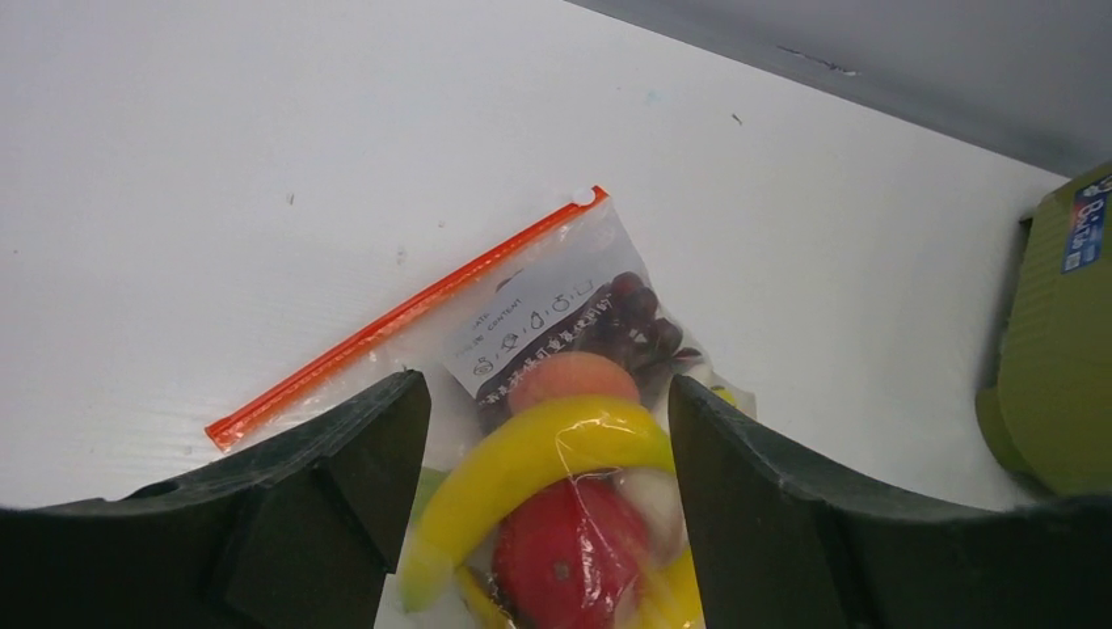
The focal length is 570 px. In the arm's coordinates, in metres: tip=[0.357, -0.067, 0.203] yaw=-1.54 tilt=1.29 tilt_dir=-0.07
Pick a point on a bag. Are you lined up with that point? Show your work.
Bag: pixel (592, 551)
Spot straight below the gripper: (444, 471)
Offset right in the picture ~ 0.056 m
Offset up in the picture ~ -0.041 m
Picture right, in the arm's axes = (cos(yaw), sin(yaw)) = (cos(-1.54), sin(-1.54)) = (0.031, -1.000)
Picture up, in the arm's axes = (-sin(yaw), cos(yaw)) = (1.000, 0.031)
Move = offset right * picture right + offset up * picture up = 0.056 * (0.031, -1.000) + (-0.041) * (1.000, 0.031) = (-0.039, -0.057) m
Target = tip + move = (0.357, -0.067) + (-0.039, -0.057) = (0.318, -0.124) m
Distance to move = sqrt((-0.039)**2 + (-0.057)**2) = 0.069 m
Lined up (within 0.02 m)? 0.069 >= 0.02, so no
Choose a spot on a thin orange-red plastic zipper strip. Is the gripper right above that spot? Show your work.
Thin orange-red plastic zipper strip: pixel (226, 431)
Spot straight below the gripper: (444, 471)
Offset right in the picture ~ -0.114 m
Offset up in the picture ~ 0.015 m
Picture right, in the arm's axes = (cos(yaw), sin(yaw)) = (cos(-1.54), sin(-1.54)) = (0.031, -1.000)
Picture up, in the arm's axes = (-sin(yaw), cos(yaw)) = (1.000, 0.031)
Move = offset right * picture right + offset up * picture up = -0.114 * (0.031, -1.000) + 0.015 * (1.000, 0.031) = (0.011, 0.114) m
Target = tip + move = (0.357, -0.067) + (0.011, 0.114) = (0.368, 0.047) m
Distance to move = sqrt(0.011**2 + 0.114**2) = 0.115 m
Lined up (within 0.02 m)? 0.115 >= 0.02, so no
